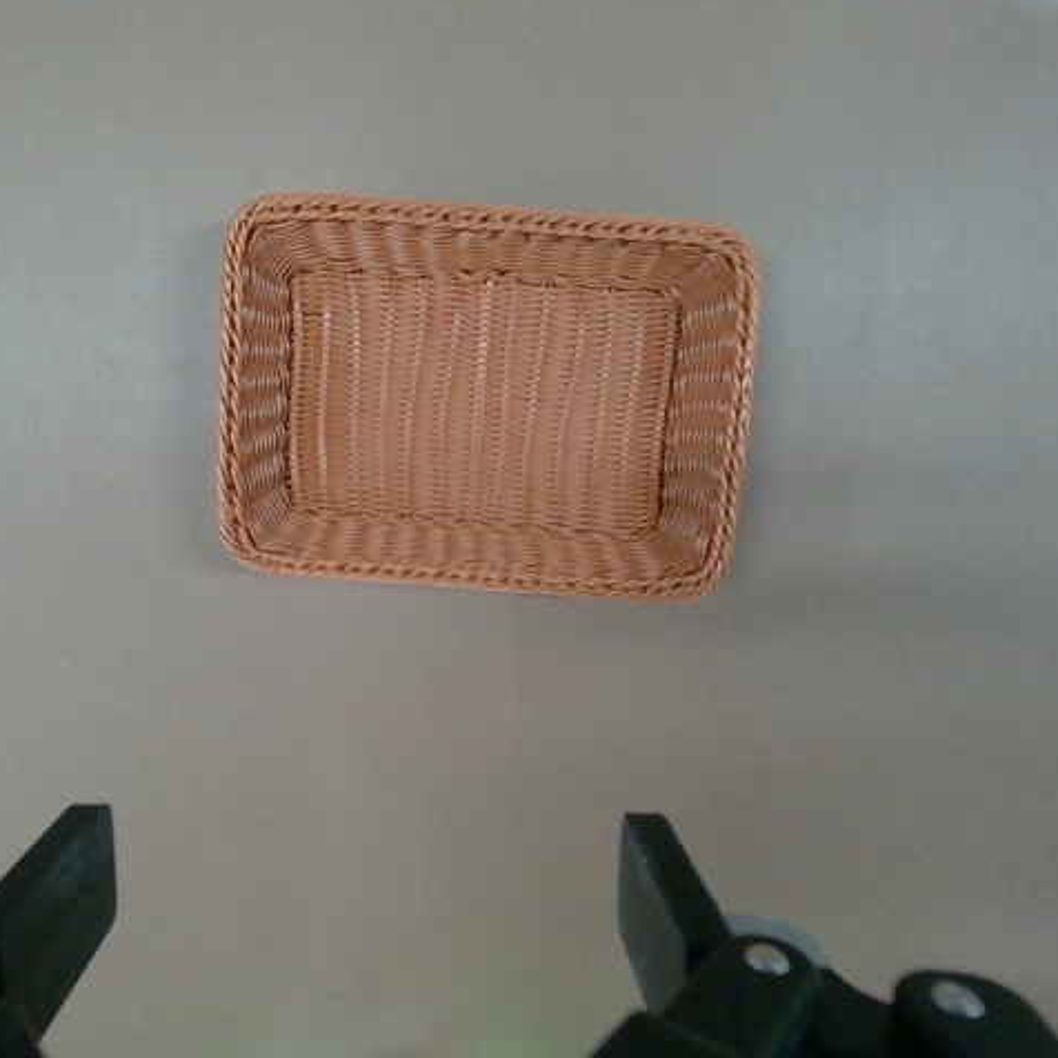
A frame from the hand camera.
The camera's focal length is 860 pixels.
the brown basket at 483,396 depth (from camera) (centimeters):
61.6
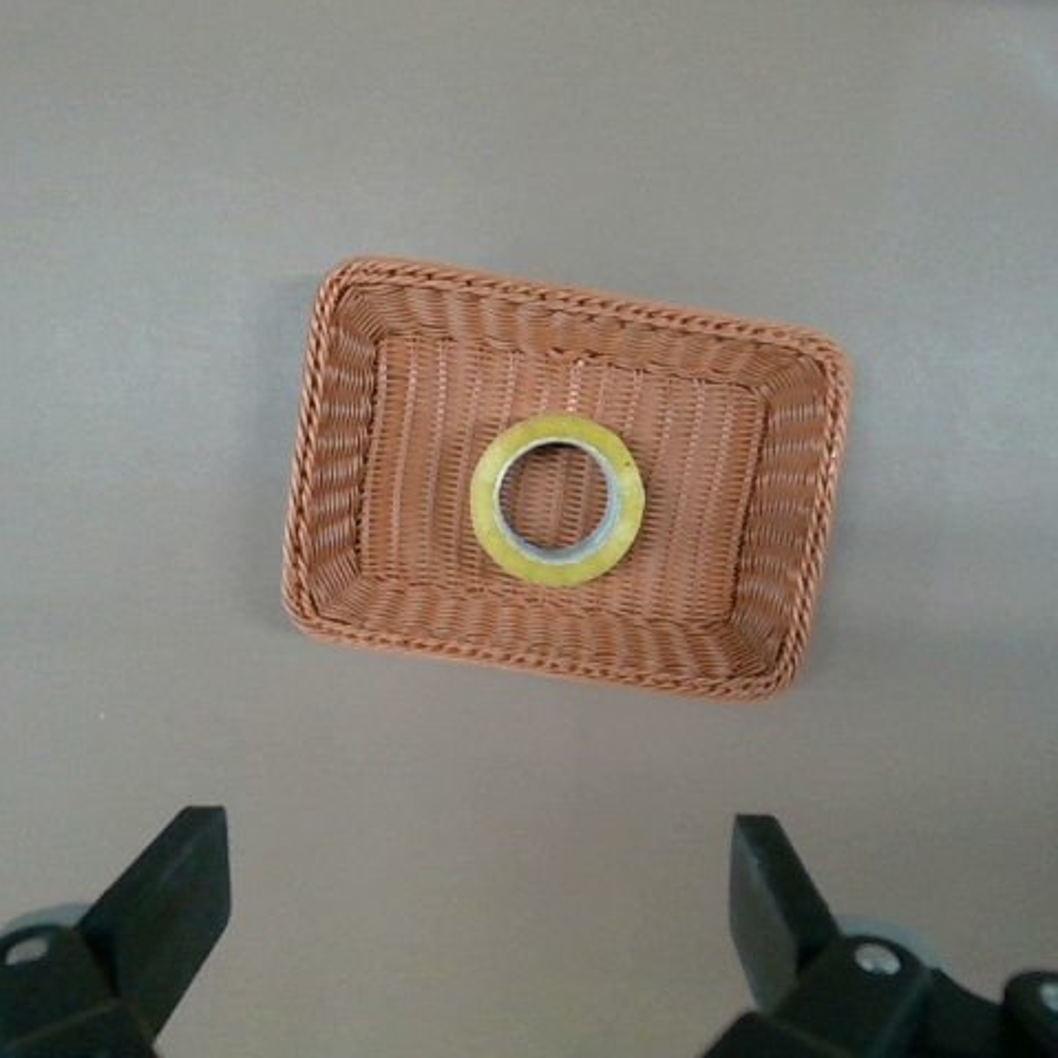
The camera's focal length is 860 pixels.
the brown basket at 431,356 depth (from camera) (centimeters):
58.9
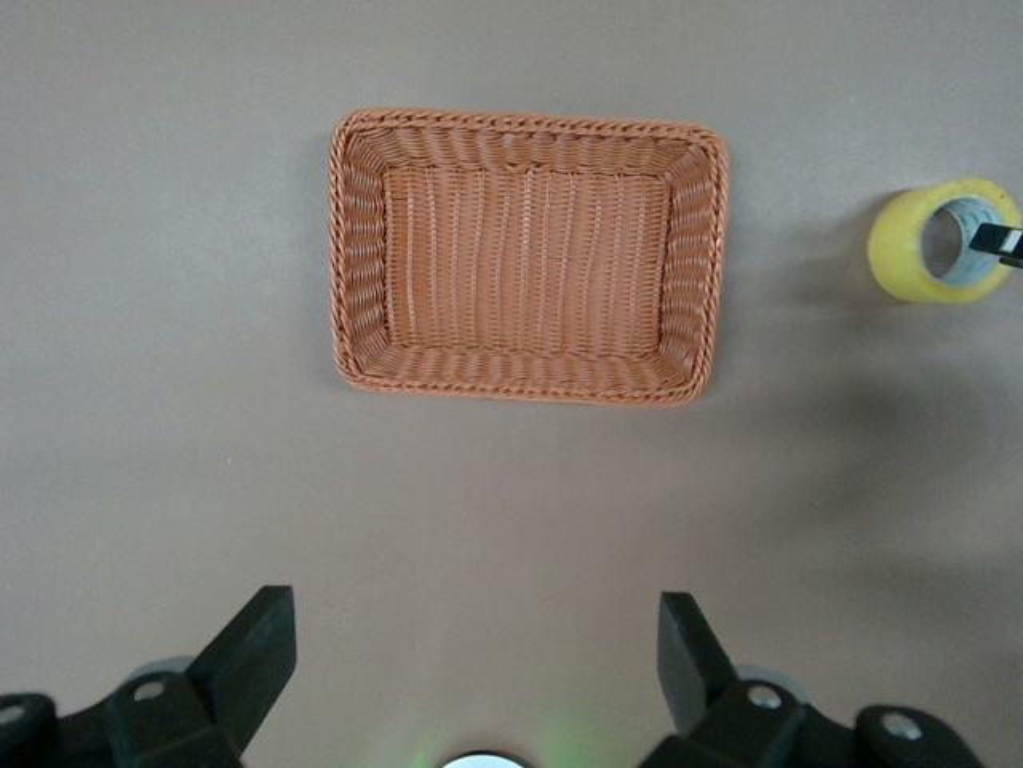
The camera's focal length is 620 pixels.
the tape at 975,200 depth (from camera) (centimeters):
55.0
